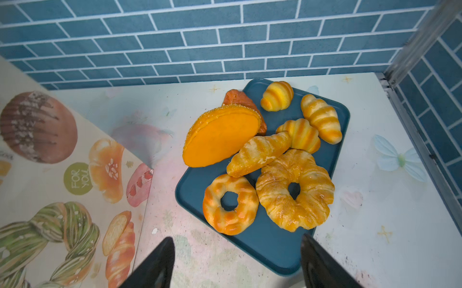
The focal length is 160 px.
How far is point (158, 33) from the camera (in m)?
0.42
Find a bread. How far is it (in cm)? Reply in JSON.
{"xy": [263, 148], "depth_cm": 29.9}
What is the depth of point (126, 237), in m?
0.28
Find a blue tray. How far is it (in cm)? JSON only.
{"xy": [272, 244], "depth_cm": 29.0}
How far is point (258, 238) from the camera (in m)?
0.29
